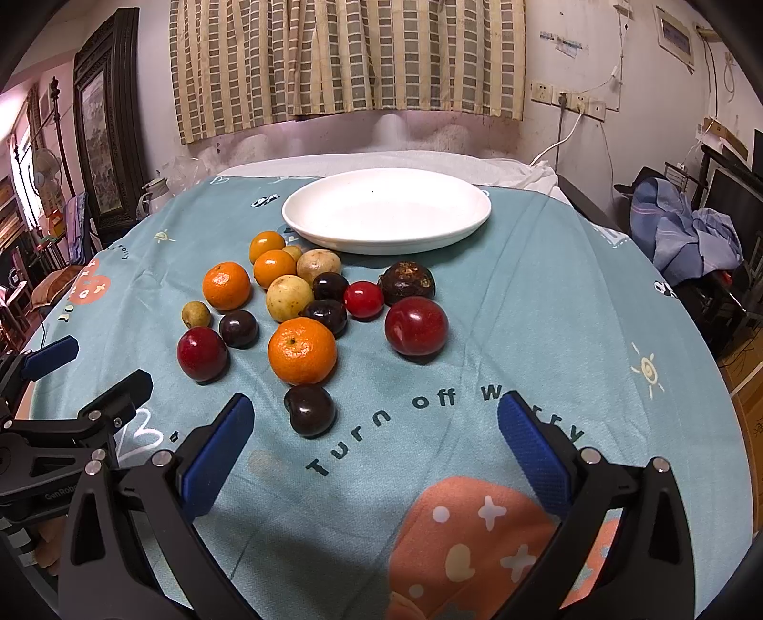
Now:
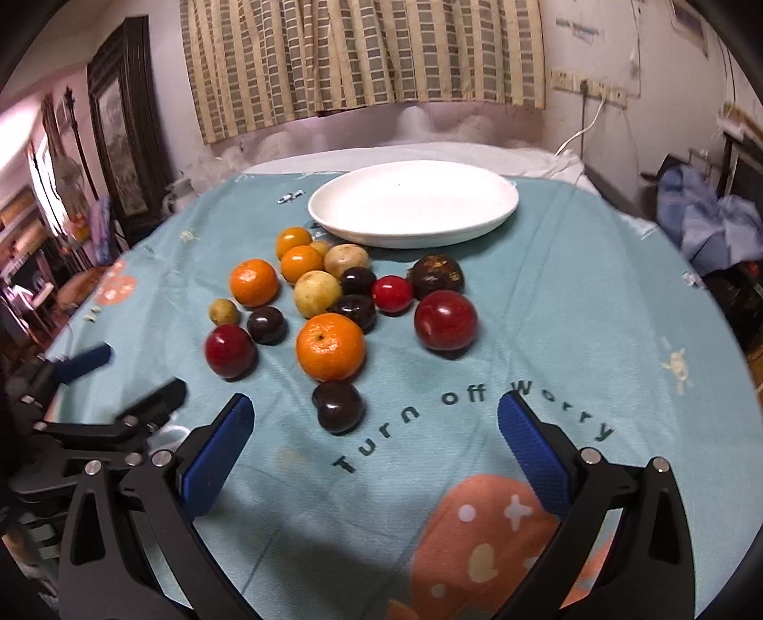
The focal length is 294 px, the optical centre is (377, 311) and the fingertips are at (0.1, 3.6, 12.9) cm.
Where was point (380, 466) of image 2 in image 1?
[353, 469]
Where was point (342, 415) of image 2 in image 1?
[314, 418]
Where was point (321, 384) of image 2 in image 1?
[293, 388]
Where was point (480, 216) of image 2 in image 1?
[453, 224]
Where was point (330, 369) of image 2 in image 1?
[302, 373]
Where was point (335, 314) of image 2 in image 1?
[307, 319]
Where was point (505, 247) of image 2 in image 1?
[476, 256]
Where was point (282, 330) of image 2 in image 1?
[254, 334]
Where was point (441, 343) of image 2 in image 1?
[411, 348]
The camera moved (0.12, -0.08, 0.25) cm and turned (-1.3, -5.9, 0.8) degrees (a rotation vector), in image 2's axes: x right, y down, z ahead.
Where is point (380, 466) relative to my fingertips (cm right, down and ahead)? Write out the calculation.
Match in image 1: (353, 469)
Lens distortion: too large to triangulate
Depth: about 13.7 cm
Right of the camera: about 0.2 cm
Down from the camera: about 8.0 cm
Offset = (right, down, depth) - fingertips = (0.2, 8.0, 13.7) - (0.1, 3.6, 12.9) = (0.1, 4.4, 0.8) cm
Would the fingertips close on that exact spot? no
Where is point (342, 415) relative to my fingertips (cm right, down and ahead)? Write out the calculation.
Match in image 1: (314, 418)
Lens distortion: small
Corrected for the turn = (314, 418) rotated by (1.3, 5.9, -0.8) degrees = (347, 409)
Shift in y = 409 - 415 = -6 px, too small to triangulate
Depth: about 15.1 cm
Right of the camera: about -1.9 cm
Down from the camera: about 5.6 cm
Offset = (right, down, depth) - fingertips = (-1.9, 5.6, 15.1) - (0.1, 3.6, 12.9) = (-2.0, 2.0, 2.2) cm
Would the fingertips close on that exact spot? no
